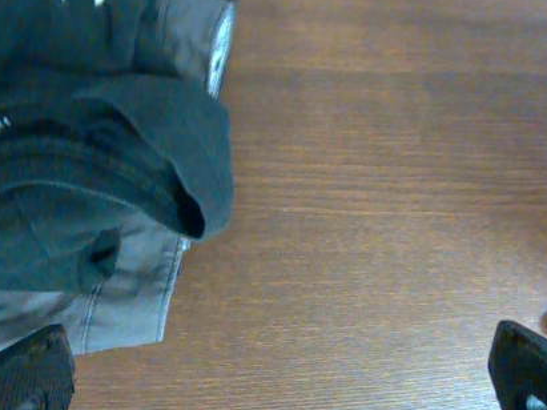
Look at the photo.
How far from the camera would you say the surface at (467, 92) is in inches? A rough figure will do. 12 in.
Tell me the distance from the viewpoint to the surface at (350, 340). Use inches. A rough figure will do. 11 in.
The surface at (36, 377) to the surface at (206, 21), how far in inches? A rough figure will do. 8 in.
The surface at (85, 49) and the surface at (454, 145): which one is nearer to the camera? The surface at (85, 49).
